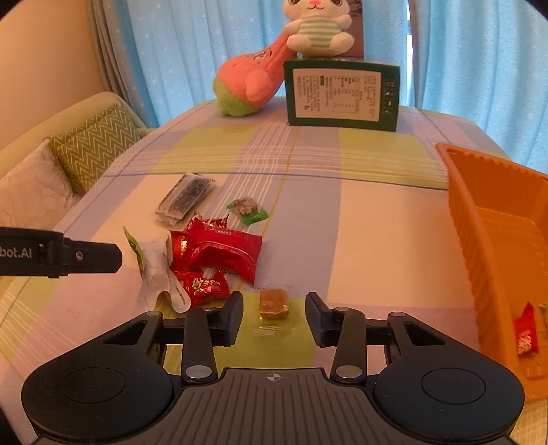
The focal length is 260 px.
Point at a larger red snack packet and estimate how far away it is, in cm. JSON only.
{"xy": [229, 251], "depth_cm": 20.0}
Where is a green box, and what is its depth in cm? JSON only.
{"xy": [326, 91], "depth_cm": 38.5}
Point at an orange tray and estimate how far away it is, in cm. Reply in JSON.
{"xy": [488, 179], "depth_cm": 22.2}
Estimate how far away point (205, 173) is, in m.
0.347
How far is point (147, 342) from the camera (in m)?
0.067
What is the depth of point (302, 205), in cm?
27.5
